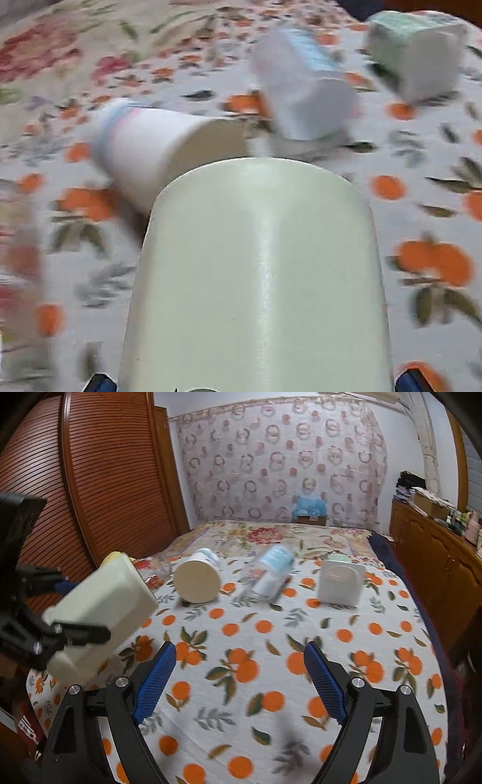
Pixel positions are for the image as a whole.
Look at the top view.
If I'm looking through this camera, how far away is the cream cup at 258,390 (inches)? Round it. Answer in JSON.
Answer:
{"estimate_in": 3}
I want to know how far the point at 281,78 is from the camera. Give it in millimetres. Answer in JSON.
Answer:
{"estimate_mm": 267}
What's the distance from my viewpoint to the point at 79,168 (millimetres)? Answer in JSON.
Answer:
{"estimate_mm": 300}
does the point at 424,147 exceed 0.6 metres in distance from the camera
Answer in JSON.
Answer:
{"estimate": false}
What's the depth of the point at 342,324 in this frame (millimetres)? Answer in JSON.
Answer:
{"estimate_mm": 92}
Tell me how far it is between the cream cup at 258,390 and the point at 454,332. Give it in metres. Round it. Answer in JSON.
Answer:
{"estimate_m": 0.16}
